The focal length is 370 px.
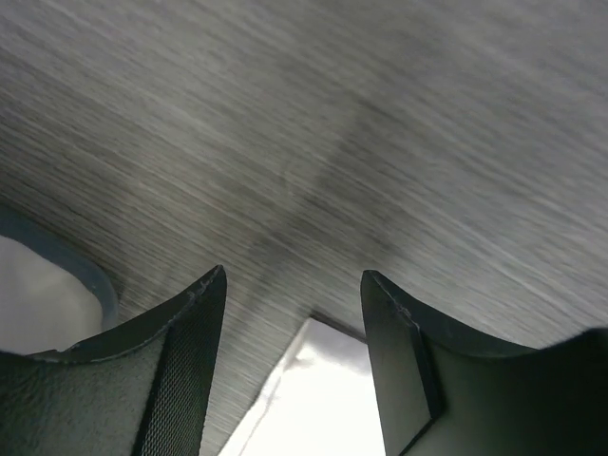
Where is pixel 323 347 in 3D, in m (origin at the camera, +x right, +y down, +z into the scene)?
(0.009, 0.055, 0.174)

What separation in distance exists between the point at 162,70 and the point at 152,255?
79 millimetres

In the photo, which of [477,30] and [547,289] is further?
[547,289]

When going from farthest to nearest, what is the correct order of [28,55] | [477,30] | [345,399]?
[345,399]
[28,55]
[477,30]

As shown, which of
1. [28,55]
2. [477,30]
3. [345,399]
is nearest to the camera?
[477,30]

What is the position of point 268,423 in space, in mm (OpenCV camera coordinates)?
(-19, 100, 192)

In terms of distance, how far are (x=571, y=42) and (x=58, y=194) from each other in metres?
0.21

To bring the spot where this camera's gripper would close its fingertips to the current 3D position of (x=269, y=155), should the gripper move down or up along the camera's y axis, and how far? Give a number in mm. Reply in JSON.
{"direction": "up", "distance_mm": 48}

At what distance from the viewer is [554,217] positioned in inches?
5.65

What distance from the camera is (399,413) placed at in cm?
9.5

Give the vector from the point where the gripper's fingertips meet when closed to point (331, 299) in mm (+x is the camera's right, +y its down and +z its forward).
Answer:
(15, 13, 17)

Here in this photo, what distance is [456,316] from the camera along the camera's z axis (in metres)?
0.16

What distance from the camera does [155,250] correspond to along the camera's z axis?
17.0 centimetres

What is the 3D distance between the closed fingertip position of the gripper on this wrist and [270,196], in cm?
3.5

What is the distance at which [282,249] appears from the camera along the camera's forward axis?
16.2 centimetres

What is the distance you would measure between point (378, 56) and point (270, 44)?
0.132ft

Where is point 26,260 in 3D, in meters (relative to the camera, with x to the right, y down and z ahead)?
(-0.113, 0.012, 0.150)

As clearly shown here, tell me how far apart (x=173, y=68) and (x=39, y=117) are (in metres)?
0.07

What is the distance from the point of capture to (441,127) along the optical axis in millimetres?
139

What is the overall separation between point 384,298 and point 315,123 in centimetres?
7.3

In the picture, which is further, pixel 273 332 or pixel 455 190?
pixel 273 332

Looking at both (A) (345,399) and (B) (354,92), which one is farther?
(A) (345,399)

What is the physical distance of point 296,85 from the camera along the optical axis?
14.1 centimetres

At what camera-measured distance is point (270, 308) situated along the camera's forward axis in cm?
17.1

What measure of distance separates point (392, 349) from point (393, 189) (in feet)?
0.23

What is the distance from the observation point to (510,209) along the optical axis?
14.5 cm

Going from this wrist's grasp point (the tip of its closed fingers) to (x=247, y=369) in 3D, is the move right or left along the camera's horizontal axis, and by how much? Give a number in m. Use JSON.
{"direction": "left", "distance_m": 0.025}
